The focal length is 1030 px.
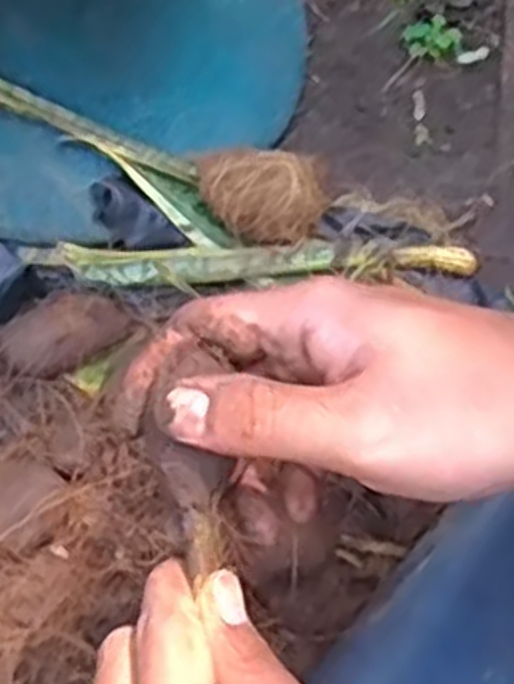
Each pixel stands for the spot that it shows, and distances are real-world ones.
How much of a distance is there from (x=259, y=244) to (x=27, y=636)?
247mm

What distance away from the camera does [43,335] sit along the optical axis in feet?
1.83

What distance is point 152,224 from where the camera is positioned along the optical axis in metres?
0.59

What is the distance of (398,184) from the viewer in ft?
2.03

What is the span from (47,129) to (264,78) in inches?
5.44

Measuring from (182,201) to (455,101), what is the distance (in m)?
0.19

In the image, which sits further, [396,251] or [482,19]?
[482,19]

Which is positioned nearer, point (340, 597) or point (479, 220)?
point (340, 597)

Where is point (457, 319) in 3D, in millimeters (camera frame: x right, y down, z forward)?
(58, -7, 303)

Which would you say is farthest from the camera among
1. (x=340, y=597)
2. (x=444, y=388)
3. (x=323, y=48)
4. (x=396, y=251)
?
(x=323, y=48)

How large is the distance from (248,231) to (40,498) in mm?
186

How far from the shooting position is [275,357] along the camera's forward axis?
31.7 centimetres

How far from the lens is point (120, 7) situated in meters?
0.54

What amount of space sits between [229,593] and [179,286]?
297mm

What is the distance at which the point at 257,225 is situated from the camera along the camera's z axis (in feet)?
1.90

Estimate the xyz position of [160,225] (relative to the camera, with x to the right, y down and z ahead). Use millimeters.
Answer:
(-56, -68, 595)

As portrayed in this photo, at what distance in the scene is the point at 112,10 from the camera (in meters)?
0.54

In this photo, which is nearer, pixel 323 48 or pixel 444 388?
pixel 444 388

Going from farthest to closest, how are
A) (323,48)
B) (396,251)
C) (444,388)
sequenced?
(323,48) > (396,251) > (444,388)

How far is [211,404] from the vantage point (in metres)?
0.30

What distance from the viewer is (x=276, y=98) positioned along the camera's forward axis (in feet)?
2.08

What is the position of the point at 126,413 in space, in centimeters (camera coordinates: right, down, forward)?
(-4.2, 2.3, 32.8)

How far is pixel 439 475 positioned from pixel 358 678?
25.2 cm
